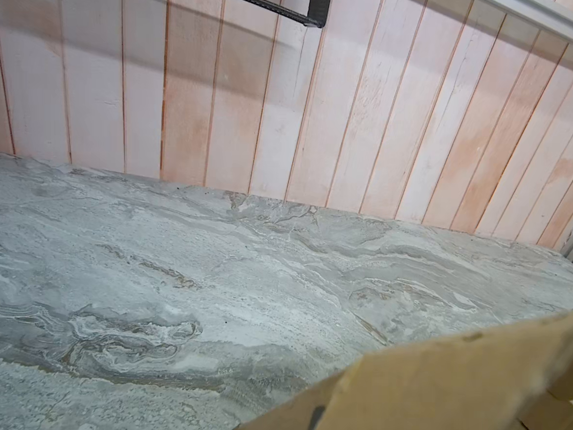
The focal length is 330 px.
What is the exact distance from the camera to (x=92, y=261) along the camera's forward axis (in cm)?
36.9

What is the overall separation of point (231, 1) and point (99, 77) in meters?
0.20

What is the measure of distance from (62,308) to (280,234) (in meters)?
0.26

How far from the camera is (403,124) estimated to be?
56.5 cm

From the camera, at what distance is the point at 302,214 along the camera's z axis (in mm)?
558

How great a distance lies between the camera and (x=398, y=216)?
2.091 ft

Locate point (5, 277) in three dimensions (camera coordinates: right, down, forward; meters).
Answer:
(-0.248, 0.053, 0.331)

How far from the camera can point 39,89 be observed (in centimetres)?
49.9

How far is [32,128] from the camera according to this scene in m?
0.52

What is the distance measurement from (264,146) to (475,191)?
43.5 centimetres

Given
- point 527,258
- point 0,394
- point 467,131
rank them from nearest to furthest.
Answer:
point 0,394
point 467,131
point 527,258

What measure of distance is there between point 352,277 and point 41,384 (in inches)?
12.62

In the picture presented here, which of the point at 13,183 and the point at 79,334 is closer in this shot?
the point at 79,334

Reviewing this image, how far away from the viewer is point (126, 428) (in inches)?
9.25

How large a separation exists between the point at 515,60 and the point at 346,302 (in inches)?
19.68

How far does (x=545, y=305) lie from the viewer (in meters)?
0.48

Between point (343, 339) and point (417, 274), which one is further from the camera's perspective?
point (417, 274)

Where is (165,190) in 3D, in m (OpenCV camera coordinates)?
(-0.175, -0.032, 0.524)

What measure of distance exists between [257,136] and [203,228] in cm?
17.4

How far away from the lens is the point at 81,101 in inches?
20.08

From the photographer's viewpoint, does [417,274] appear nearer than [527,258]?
Yes

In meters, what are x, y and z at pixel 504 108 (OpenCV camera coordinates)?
(0.405, -0.183, 0.570)

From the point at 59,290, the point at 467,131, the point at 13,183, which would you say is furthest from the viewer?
the point at 467,131
